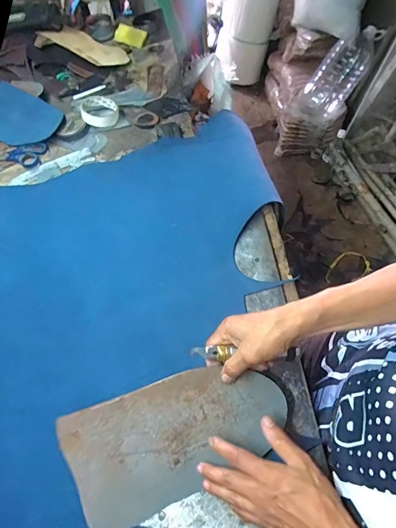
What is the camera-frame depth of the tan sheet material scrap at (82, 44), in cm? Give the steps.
Edges: (38, 32), (129, 61)
Real size parallel to the image plane: about 26.4 cm
Apparent size = sqrt((129 - 38)^2 + (61 - 32)^2) = 96 px
Focal length: about 340 px
Depth = focal length * real size / apparent size = 340 * 26.4 / 96 = 93.5 cm
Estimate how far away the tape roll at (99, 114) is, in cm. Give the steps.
Edges: (80, 111), (119, 111)
Real size parallel to the image plane: about 9.2 cm
Apparent size = 119 - 80 = 39 px
Depth = focal length * real size / apparent size = 340 * 9.2 / 39 = 80.2 cm
